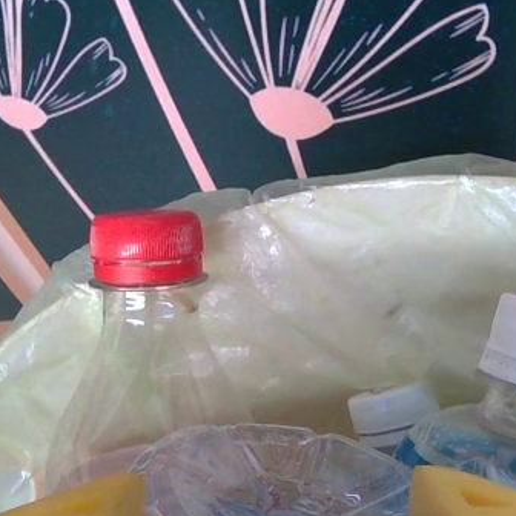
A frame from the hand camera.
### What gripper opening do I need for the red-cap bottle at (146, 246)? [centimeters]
2.0 cm

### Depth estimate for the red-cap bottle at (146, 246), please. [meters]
0.156 m

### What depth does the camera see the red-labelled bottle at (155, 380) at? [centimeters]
18.5 cm

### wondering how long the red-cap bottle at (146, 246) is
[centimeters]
3.0 cm

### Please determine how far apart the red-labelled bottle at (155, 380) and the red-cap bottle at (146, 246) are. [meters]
0.049 m

